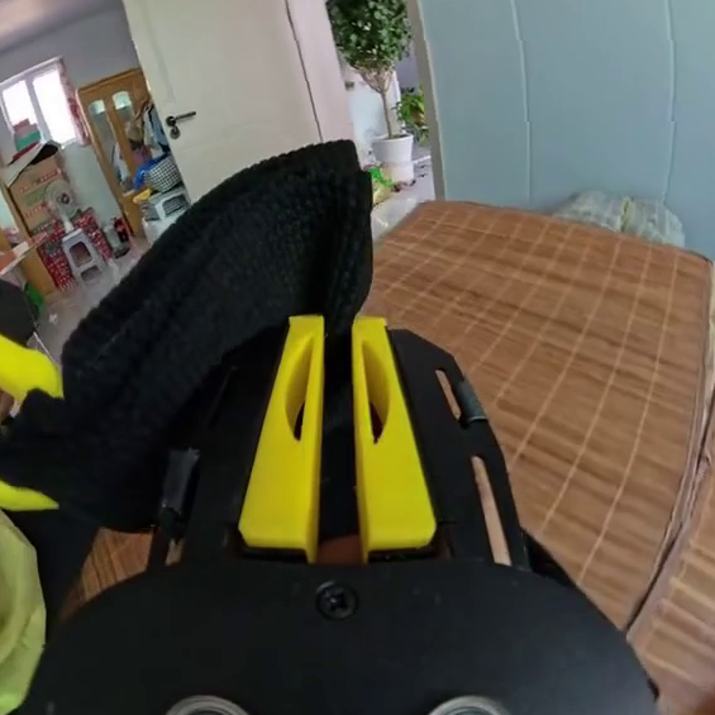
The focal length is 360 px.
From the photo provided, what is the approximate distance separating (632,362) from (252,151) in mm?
2119

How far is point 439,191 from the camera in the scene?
1660 mm

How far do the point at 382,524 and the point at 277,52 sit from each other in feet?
7.937

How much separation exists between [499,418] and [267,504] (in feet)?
1.489

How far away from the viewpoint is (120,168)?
9.938 feet

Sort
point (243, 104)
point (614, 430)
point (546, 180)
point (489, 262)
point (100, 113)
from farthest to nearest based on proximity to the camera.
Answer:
point (100, 113) > point (243, 104) > point (546, 180) > point (489, 262) > point (614, 430)

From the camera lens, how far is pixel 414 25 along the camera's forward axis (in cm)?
111.0

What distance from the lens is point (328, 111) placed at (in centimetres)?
197.2

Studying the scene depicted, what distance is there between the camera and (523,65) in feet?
3.211

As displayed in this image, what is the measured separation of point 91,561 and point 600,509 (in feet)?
2.375

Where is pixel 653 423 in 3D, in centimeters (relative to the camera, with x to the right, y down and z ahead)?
(40.2, 9.5, 38.1)

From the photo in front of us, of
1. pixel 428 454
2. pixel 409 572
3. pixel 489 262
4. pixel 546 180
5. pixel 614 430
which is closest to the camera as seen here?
pixel 409 572

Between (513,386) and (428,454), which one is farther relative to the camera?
(513,386)

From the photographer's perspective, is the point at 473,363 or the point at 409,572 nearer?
the point at 409,572

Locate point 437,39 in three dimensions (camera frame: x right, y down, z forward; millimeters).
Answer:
(352, -1341, 1119)

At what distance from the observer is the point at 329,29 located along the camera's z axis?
1668 mm

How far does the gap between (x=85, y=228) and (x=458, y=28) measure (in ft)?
13.437

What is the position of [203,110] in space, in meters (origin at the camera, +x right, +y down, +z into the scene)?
(-0.846, -1.341, 1.546)

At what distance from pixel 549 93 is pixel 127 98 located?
408.6cm

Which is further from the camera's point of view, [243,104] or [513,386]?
[243,104]

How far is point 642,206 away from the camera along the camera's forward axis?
0.927 meters

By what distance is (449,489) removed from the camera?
70 mm

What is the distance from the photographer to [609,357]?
1.571 ft
